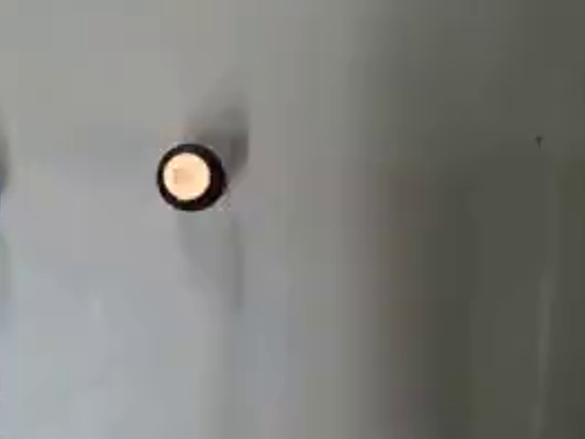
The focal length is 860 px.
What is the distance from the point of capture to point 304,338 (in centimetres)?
64.4

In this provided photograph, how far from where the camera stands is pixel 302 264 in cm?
64.3

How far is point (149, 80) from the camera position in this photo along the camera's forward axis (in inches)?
25.01

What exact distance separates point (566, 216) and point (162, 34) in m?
0.325

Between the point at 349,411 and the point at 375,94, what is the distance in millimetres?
236

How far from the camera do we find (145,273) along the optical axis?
0.637 meters

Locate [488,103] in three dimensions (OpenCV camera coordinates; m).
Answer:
(0.142, -0.083, 0.650)

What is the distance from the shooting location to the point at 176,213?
0.638 m

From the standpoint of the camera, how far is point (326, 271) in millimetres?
645

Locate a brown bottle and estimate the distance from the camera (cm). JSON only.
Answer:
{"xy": [187, 178], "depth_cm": 54.1}

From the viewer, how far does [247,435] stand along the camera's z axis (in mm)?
643

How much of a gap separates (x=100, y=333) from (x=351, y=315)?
0.189m

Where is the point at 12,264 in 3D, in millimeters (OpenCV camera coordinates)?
(-210, 34, 631)

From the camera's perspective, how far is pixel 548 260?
2.146ft

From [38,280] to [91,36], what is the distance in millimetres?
183
